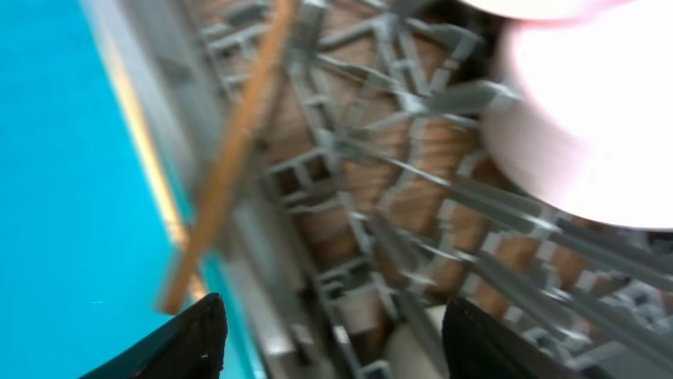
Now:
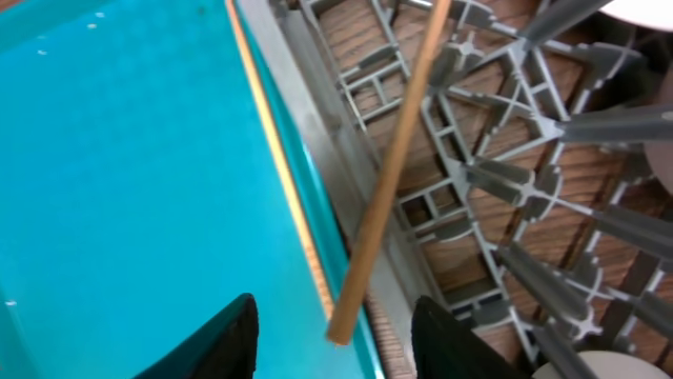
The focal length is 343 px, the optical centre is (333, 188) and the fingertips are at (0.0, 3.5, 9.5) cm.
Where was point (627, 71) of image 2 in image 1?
[475, 55]
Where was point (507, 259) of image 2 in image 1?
[373, 228]
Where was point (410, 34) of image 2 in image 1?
out of view
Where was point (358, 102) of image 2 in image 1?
[228, 65]
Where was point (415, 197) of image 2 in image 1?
[286, 166]
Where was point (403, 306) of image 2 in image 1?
[249, 279]
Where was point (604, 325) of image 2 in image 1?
[439, 279]
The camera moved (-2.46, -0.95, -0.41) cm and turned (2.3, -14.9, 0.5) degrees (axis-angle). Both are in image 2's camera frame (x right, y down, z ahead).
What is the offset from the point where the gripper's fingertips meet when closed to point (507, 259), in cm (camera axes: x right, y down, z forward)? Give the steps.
Same point in image 1: (373, 228)
Lens distortion: small
Corrected for the turn = (373, 228) rotated by (-2.3, 14.9, -0.5) degrees = (469, 245)
Shift in x = 469 - 507 = -38 px
Pixels from centre = 469 - 333 = 136 px
Depth = (focal length * move right - pixels from centre * move ahead) / shift = (343 * (-2.46) - 136 * (-0.41)) / (-38) = (-843.78 - (-55.76)) / (-38) = -788.02 / (-38) = 20.7 cm
Right of the camera: about 10.6 cm
Down from the camera: about 4.4 cm
From the fingertips = (right, down, depth) - fingertips = (10.6, 4.4, 20.7) - (0.0, 3.5, 9.5) = (10.6, 0.9, 11.2) cm
Between the fingers? no
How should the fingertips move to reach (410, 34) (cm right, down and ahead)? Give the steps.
Same point in image 1: out of view, so can't triangulate
Depth: about 19.9 cm
Right of the camera = (x - centre x) * depth / focal length = (410 - 333) * 19.9 / 343 = 4.5 cm
Down from the camera = (y - centre y) * depth / focal length = (34 - 188) * 19.9 / 343 = -8.9 cm
From the fingertips = (right, down, depth) - fingertips = (4.5, -8.9, 19.9) - (0.0, 3.5, 9.5) = (4.5, -12.4, 10.4) cm
Between the fingers? no
